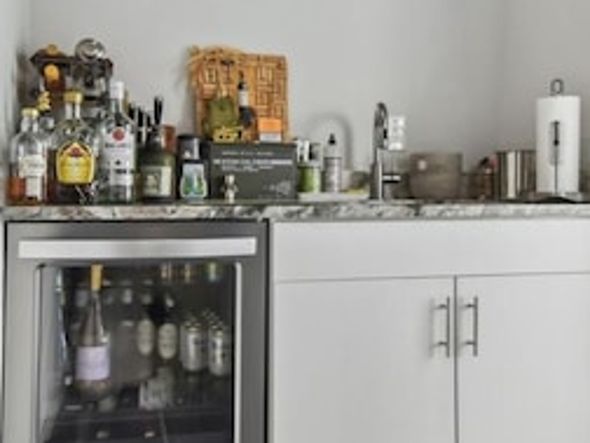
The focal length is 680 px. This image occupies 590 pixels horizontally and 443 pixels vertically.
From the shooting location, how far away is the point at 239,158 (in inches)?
80.4

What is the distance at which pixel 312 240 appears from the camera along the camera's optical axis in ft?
5.80

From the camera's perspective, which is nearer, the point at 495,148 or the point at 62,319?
the point at 62,319

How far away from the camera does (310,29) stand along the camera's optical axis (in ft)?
8.00

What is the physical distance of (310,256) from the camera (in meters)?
1.77

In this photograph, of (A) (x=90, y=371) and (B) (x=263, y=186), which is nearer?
(A) (x=90, y=371)

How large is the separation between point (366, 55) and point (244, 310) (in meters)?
1.20

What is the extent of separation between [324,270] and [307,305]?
99 millimetres

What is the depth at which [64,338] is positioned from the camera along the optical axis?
5.65 ft

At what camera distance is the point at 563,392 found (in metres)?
1.96

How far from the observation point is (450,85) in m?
2.60

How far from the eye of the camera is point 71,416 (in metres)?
1.73

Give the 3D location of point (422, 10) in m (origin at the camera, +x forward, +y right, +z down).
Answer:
(2.56, 0.48, -0.80)

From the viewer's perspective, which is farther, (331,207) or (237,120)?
(237,120)

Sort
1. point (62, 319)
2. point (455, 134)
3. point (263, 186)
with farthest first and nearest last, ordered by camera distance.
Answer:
point (455, 134), point (263, 186), point (62, 319)

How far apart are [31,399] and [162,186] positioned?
69 cm

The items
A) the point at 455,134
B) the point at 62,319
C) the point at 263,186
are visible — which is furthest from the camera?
the point at 455,134

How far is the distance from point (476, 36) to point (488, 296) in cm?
117

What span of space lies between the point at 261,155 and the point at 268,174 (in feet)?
0.20

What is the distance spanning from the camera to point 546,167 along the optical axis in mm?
2126

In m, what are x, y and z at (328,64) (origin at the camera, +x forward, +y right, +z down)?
(2.47, 0.12, -0.58)

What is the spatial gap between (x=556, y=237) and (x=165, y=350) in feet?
3.69

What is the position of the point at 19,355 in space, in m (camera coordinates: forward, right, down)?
(1.59, -0.65, 0.31)
